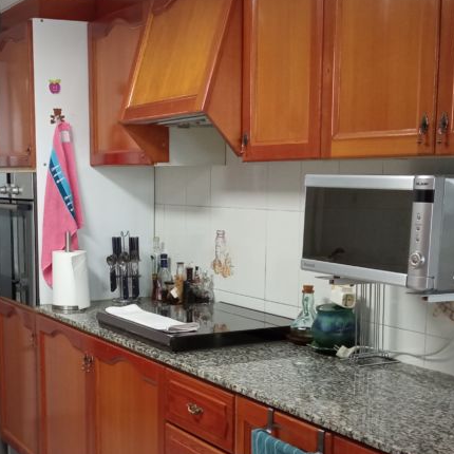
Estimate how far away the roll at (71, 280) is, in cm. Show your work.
Endpoints: (68, 250), (71, 309)
Real size ≈ 24.5 cm
Size in pixels = √((71 − 68)² + (309 − 250)²) = 59 px
Focal length ≈ 840 px
Distance from the camera = focal length × real size / size in pixels = 840 × 24.5 / 59 = 348.8 cm
